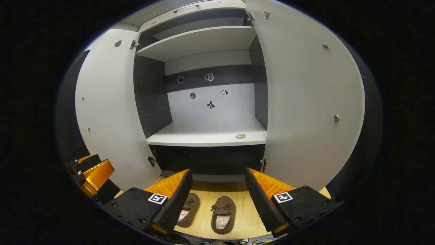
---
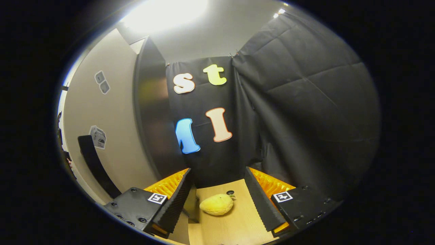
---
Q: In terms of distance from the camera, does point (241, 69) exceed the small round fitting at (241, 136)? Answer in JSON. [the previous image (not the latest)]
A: {"value": true}
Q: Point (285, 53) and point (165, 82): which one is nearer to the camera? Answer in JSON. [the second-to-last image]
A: {"value": "point (285, 53)"}
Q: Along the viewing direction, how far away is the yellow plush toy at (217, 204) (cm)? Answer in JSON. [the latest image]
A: {"value_cm": 39.9}
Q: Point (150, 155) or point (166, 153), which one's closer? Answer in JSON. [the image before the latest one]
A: {"value": "point (150, 155)"}
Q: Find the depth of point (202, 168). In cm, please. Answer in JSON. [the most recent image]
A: {"value_cm": 83.9}
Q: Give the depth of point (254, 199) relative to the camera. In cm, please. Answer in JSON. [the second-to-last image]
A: {"value_cm": 8.7}
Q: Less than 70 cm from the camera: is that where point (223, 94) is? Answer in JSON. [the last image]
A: {"value": false}
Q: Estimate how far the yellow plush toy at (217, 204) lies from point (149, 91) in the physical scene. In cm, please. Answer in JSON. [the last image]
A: {"value_cm": 64.3}
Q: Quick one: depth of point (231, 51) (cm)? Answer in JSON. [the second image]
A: {"value_cm": 107.5}
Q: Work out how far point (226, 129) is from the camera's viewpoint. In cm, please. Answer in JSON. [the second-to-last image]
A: {"value_cm": 43.0}
